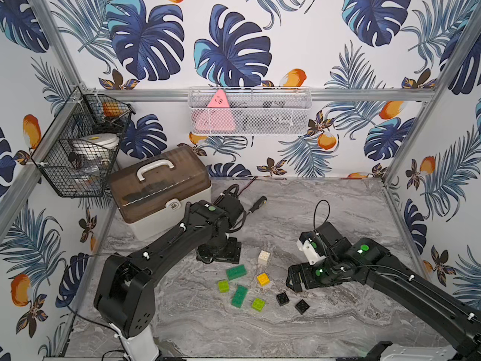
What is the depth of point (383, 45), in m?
0.843
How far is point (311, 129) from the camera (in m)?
1.074
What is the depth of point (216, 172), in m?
1.257
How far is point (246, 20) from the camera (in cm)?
79.1
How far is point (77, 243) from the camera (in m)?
0.972
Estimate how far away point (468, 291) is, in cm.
82.6
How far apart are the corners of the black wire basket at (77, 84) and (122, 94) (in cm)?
13.7
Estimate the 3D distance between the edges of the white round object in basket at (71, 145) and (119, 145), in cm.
13.0
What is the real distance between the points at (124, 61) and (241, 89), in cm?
38.0
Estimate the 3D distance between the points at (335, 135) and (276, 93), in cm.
31.7
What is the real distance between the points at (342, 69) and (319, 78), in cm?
7.5
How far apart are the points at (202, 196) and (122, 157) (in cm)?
43.3
